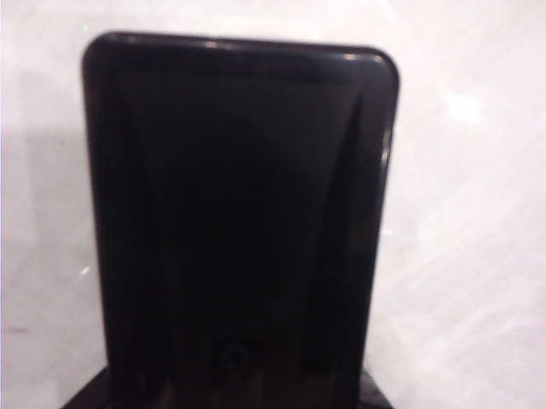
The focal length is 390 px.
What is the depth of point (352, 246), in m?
0.07
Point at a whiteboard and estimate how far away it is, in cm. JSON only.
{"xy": [469, 214], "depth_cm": 10.3}
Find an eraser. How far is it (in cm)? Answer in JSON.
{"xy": [238, 214], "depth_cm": 6.6}
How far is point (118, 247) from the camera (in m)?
0.07
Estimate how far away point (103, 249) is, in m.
0.07
